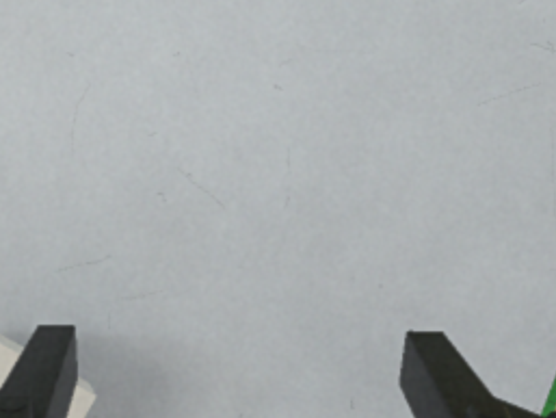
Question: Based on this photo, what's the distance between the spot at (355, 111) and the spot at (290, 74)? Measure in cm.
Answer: Roughly 2.8cm.

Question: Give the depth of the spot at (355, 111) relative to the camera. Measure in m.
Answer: Its depth is about 0.306m.

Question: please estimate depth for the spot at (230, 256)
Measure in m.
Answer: About 0.286m.

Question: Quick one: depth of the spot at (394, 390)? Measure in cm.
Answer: I'd estimate 30.0cm.

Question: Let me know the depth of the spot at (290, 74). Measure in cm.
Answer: 29.9cm.

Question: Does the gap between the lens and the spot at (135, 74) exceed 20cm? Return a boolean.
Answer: True

